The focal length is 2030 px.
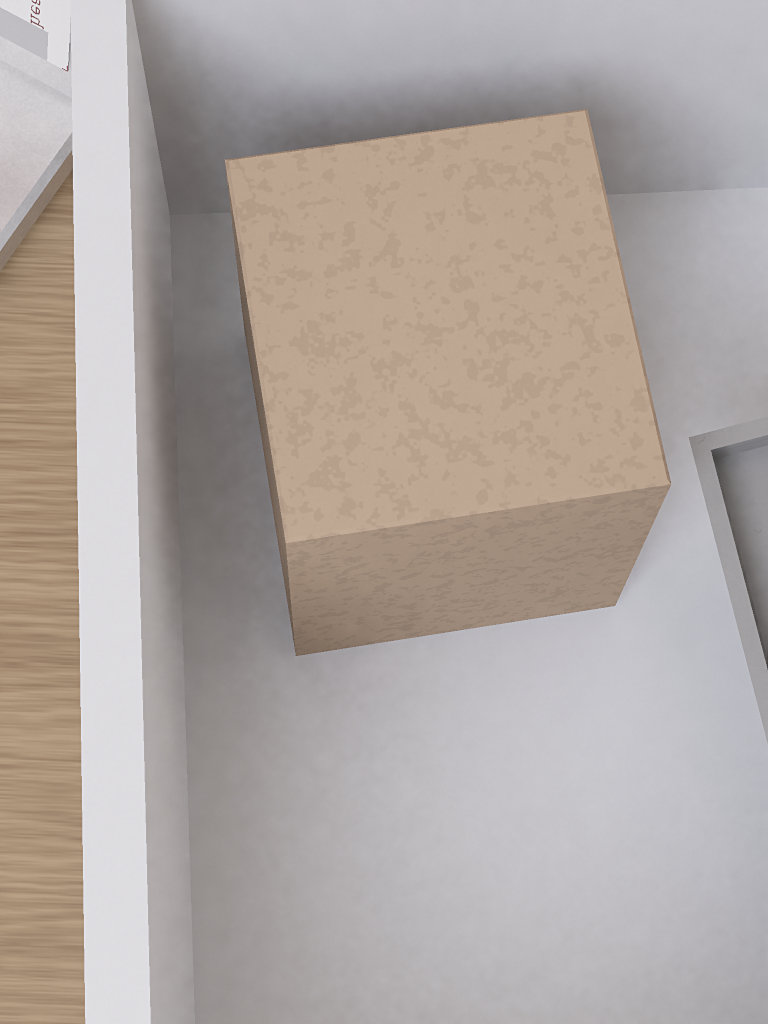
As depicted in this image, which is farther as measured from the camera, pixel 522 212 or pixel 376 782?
pixel 376 782

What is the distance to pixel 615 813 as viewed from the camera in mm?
489

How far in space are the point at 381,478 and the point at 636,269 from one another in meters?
0.148

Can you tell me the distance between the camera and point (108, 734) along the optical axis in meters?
0.374

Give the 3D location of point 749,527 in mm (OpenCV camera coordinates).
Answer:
(83, 4, 464)

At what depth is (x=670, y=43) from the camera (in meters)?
0.472

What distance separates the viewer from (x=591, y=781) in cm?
49.2

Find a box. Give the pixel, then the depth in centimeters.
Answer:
[444, 379], 42.4 centimeters

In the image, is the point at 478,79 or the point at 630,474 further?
the point at 478,79

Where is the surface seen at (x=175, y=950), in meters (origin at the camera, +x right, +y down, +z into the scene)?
(-0.044, 0.092, 0.424)

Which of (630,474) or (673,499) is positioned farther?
(673,499)

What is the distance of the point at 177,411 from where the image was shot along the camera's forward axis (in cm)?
52.0

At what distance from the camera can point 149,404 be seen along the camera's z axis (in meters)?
0.431

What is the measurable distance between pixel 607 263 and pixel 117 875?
0.546 ft

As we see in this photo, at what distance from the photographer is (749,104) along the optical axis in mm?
501

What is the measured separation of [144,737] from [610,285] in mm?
140

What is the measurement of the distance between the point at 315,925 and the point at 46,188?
0.204 m

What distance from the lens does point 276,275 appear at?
431mm
